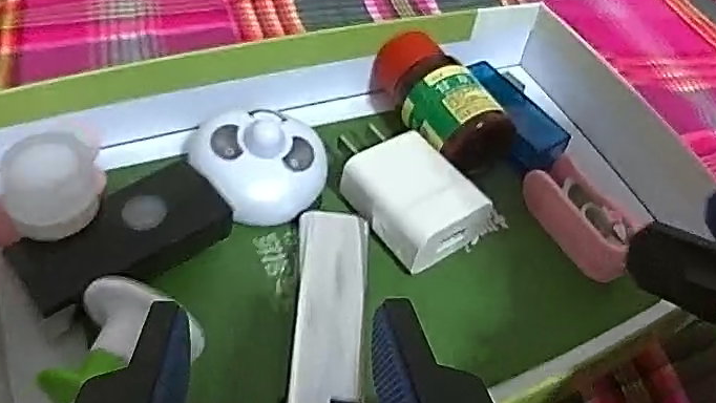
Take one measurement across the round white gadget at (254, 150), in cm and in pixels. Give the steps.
True size: about 4.1 cm
Endpoints: (224, 113), (304, 211)
Apparent size = sqrt((304 - 224)^2 + (211 - 113)^2) = 127 px
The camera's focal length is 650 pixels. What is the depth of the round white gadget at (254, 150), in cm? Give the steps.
Depth = focal length * true size / apparent size = 650 * 4.1 / 127 = 21.0 cm
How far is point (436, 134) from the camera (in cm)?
21.7
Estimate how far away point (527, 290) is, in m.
0.197
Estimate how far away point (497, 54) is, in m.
0.272
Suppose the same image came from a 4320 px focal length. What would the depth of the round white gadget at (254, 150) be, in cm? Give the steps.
Depth = focal length * true size / apparent size = 4320 * 4.1 / 127 = 139.5 cm
